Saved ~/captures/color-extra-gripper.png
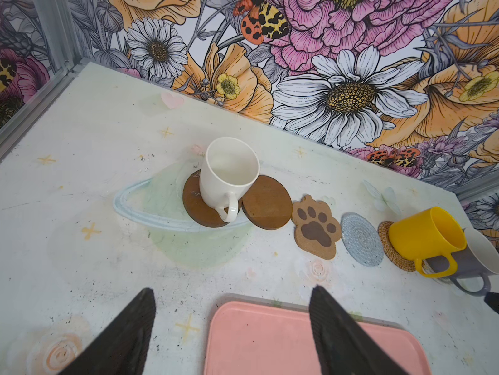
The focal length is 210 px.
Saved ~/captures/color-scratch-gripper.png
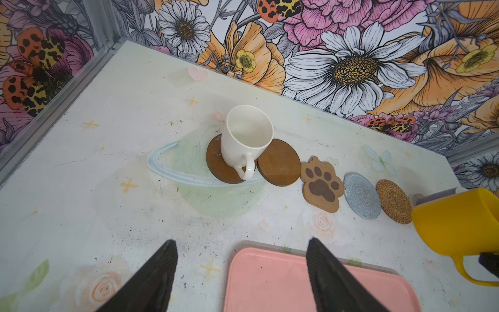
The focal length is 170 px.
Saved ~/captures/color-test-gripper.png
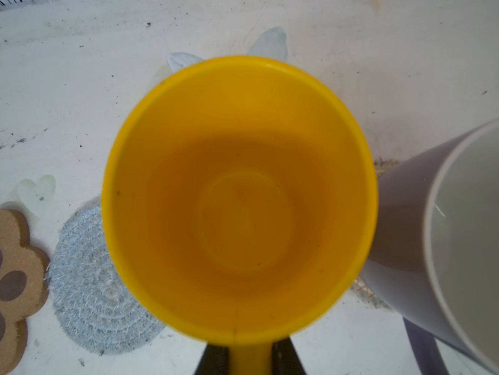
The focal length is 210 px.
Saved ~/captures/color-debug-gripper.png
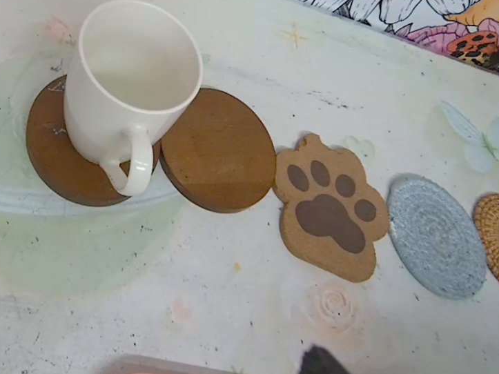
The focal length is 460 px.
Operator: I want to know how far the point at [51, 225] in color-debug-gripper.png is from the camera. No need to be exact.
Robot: approx. 13 inches
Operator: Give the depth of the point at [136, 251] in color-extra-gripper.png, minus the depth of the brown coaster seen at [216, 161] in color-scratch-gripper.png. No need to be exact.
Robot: -2 inches
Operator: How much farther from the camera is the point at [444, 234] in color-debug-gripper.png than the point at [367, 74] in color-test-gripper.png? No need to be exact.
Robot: 13 inches
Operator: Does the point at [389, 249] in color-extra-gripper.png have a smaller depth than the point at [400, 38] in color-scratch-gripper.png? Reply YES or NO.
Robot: NO
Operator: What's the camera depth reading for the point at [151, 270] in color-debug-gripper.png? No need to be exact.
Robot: approx. 14 inches
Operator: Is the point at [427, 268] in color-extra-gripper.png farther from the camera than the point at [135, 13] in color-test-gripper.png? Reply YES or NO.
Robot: YES
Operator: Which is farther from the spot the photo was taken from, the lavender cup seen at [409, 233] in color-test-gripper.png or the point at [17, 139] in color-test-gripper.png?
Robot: the point at [17, 139] in color-test-gripper.png
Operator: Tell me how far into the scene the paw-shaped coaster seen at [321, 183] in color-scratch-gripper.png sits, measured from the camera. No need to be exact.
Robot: approx. 16 inches
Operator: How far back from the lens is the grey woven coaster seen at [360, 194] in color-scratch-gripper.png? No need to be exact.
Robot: approx. 17 inches
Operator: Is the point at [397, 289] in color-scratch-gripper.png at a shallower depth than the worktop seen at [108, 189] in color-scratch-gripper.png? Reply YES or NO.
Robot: NO
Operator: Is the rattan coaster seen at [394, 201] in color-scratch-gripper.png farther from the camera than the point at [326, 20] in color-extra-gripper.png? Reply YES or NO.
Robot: YES
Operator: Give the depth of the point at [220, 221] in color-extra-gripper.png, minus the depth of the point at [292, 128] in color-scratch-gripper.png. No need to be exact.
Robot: -4 inches
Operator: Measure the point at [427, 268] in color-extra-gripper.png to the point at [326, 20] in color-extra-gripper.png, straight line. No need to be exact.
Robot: approx. 21 inches
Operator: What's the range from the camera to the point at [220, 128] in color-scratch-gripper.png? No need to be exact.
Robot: approx. 16 inches
